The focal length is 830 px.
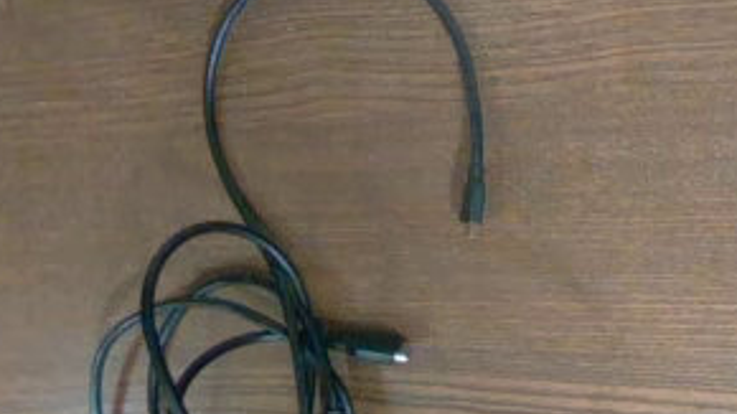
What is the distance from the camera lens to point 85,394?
48.3 cm

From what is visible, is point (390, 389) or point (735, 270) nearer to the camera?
point (735, 270)

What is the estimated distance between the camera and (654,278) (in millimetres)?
361

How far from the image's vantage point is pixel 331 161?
16.57 inches

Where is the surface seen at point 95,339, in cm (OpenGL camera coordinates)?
(-15.2, -7.4, -48.0)

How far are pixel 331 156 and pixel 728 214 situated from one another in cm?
19.2

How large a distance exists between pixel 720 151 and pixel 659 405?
117mm

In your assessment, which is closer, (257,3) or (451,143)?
(451,143)

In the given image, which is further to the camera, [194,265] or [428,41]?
[194,265]

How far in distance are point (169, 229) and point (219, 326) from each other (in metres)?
0.060

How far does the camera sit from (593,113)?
370 mm

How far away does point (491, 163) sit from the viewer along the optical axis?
1.275 ft

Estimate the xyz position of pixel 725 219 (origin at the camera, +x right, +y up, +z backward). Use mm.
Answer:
(156, -6, -349)

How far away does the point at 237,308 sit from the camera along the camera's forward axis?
0.441 meters

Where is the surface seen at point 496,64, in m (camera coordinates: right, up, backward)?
(0.061, 0.068, -0.387)

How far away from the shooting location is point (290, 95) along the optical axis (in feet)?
1.407

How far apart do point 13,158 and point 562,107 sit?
321 mm

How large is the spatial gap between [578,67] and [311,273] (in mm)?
168

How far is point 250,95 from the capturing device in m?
0.438

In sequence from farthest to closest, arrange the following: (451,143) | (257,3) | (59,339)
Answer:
(59,339) → (257,3) → (451,143)

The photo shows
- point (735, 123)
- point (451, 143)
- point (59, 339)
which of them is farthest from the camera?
point (59, 339)

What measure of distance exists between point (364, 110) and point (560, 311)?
0.137 metres

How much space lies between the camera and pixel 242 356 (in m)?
0.443
